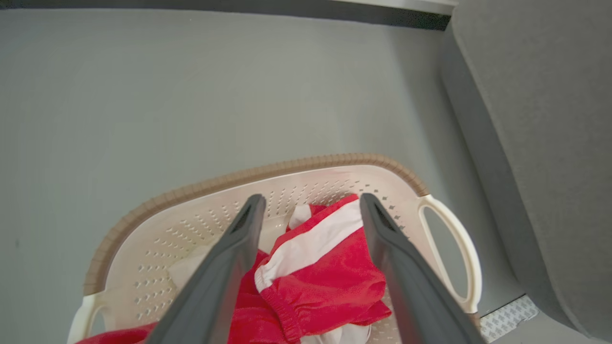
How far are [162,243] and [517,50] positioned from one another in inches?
19.43

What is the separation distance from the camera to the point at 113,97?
0.34 meters

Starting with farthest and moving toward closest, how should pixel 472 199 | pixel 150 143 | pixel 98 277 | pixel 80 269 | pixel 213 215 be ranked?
pixel 472 199, pixel 150 143, pixel 80 269, pixel 213 215, pixel 98 277

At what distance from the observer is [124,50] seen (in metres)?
0.37

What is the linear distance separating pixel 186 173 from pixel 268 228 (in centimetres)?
14.4

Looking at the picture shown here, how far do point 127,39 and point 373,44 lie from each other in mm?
469

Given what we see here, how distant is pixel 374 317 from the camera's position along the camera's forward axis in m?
0.26

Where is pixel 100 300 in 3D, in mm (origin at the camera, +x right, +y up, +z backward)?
(-145, -84, -157)

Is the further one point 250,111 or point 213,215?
point 250,111

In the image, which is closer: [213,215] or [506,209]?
[213,215]

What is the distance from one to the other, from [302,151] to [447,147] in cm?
29.8

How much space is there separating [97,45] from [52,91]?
102 mm

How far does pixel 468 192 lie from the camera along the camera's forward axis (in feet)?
1.45

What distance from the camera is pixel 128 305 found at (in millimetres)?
187

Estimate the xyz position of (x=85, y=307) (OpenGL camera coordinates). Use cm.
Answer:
(-14.6, -8.4, -14.6)

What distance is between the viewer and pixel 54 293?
0.852ft

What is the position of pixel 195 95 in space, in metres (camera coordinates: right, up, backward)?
(-0.179, 0.140, -0.375)

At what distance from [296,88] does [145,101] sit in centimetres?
24.4

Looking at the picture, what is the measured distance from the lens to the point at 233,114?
380 millimetres

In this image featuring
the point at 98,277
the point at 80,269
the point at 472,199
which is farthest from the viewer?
the point at 472,199

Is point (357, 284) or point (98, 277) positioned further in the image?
point (357, 284)

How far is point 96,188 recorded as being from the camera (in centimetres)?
30.3

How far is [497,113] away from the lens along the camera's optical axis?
340 millimetres
